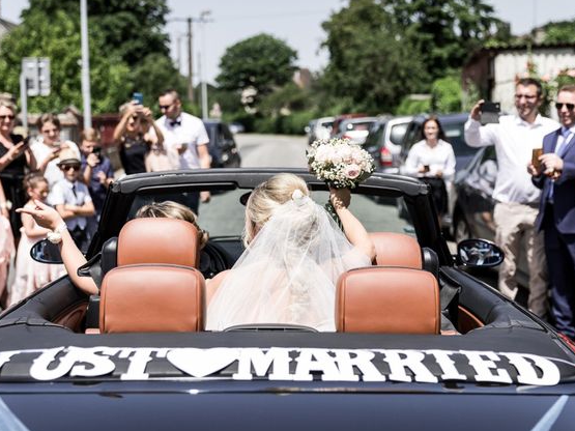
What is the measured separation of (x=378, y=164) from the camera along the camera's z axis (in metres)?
17.4

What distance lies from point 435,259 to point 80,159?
17.7 ft

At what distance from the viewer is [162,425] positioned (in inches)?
88.5

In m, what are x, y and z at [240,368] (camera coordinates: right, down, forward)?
(-0.11, 0.37, 2.49)

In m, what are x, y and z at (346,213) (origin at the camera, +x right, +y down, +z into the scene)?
(0.22, -0.01, 3.81)

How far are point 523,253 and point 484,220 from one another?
80.2 inches

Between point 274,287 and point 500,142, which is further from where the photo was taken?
point 500,142

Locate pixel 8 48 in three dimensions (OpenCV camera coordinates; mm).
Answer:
(-13204, -7927, 48295)

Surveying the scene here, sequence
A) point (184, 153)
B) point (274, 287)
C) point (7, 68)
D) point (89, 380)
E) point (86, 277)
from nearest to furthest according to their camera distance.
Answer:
point (89, 380)
point (274, 287)
point (86, 277)
point (184, 153)
point (7, 68)

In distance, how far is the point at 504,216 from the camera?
319 inches

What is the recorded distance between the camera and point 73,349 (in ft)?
8.62

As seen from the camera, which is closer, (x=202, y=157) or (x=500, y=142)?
(x=500, y=142)

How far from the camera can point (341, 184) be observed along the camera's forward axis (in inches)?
154

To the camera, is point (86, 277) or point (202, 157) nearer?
point (86, 277)

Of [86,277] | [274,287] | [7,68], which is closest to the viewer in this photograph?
[274,287]

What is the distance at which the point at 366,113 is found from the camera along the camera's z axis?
61.3 metres

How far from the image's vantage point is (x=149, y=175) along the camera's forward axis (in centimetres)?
466

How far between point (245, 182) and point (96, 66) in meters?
42.3

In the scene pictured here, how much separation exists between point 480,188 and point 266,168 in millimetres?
5925

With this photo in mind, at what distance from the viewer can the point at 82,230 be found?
28.5 ft

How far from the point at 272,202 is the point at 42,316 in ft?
2.96

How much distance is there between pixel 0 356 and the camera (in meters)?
2.61

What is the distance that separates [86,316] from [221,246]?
1.23m
